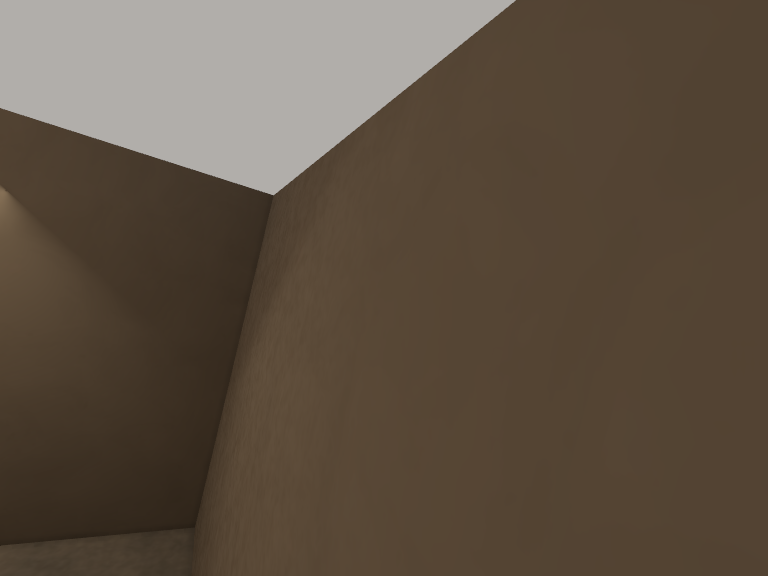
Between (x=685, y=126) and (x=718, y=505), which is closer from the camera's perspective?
(x=718, y=505)

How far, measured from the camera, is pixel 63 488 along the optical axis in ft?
6.88

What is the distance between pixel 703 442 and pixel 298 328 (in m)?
0.99

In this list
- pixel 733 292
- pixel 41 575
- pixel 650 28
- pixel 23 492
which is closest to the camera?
pixel 733 292

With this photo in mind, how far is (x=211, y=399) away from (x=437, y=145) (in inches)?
96.39

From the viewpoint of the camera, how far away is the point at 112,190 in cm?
202.8

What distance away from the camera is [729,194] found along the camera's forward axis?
0.729 ft

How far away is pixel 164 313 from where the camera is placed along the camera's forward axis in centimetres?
221.5

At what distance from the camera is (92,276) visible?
80.15 inches

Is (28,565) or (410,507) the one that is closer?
(410,507)

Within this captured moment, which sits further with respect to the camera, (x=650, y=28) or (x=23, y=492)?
(x=23, y=492)

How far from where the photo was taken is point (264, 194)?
2385mm

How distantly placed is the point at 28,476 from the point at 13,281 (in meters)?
1.14

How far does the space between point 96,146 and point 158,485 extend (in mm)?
2152

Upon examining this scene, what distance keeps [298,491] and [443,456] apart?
544 millimetres

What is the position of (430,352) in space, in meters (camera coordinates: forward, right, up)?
(0.465, 0.062, -0.086)

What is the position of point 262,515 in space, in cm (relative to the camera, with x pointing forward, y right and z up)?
(101.2, -35.4, -66.2)

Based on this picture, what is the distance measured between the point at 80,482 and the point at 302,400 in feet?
7.36

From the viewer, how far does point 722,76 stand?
0.783 feet

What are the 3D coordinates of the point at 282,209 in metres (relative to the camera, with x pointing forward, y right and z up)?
(1.908, -0.557, 0.431)

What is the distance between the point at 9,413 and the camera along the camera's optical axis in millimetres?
1950

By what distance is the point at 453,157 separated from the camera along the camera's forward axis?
1.685ft

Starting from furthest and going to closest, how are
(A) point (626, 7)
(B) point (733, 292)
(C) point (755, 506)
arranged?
(A) point (626, 7), (B) point (733, 292), (C) point (755, 506)
